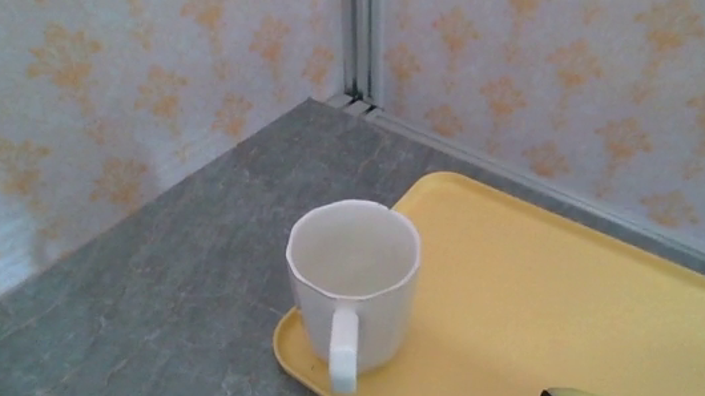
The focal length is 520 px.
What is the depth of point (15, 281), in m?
0.446
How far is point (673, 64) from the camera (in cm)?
48.0
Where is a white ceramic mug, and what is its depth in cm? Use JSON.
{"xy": [354, 250], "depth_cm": 35.9}
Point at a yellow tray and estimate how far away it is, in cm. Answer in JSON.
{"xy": [534, 302], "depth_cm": 43.3}
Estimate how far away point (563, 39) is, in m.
0.529
